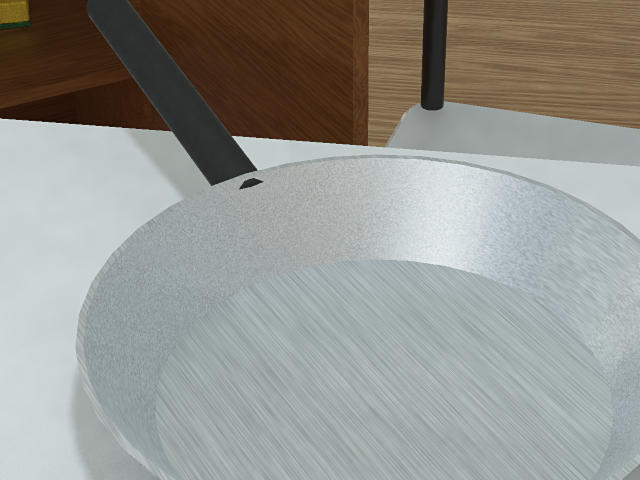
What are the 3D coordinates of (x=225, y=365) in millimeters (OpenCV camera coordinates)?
(-40, 53, 556)

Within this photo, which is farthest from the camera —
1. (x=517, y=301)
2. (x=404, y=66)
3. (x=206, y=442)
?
(x=404, y=66)

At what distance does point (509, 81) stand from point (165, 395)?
2.162m

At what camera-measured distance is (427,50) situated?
5.071 feet

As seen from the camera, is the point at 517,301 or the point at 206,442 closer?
the point at 206,442

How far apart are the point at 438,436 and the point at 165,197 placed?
0.222m

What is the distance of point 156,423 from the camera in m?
0.527

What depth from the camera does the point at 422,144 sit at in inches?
59.93

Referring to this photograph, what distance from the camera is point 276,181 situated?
607 mm

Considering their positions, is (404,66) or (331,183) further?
(404,66)

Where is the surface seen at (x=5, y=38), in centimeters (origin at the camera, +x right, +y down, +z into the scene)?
(-35.4, -22.7, 148.4)

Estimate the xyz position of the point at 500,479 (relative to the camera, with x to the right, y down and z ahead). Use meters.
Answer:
(0.068, 0.091, 0.498)

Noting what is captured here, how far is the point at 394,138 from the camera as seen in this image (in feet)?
5.035

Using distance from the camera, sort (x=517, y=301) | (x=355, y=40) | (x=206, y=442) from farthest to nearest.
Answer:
(x=355, y=40)
(x=517, y=301)
(x=206, y=442)

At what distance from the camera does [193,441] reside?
518 millimetres

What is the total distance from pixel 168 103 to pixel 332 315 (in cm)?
14.1

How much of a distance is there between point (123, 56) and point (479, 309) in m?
0.231

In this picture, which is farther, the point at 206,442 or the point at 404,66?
the point at 404,66

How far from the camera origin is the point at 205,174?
619 millimetres

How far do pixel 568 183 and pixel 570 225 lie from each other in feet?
0.328

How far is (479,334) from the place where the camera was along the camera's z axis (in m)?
0.570

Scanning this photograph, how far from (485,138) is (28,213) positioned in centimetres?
93.9

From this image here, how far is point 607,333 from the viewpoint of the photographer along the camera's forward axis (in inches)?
21.82
